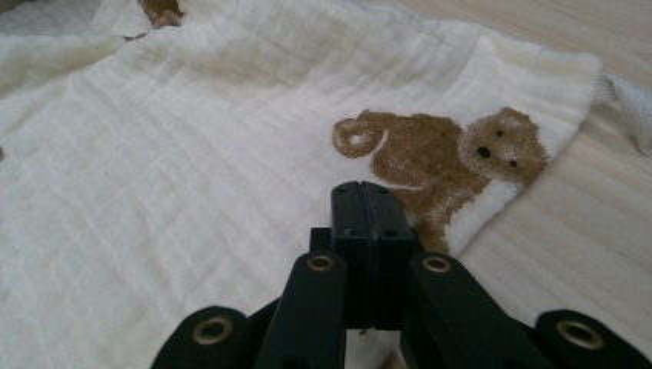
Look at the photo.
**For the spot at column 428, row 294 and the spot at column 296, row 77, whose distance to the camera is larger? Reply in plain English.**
The spot at column 296, row 77 sits farther back.

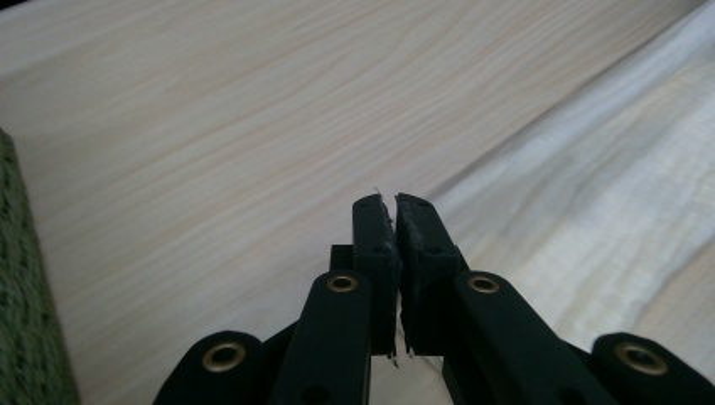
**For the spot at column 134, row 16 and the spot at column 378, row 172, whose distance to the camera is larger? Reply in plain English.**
The spot at column 134, row 16 sits farther back.

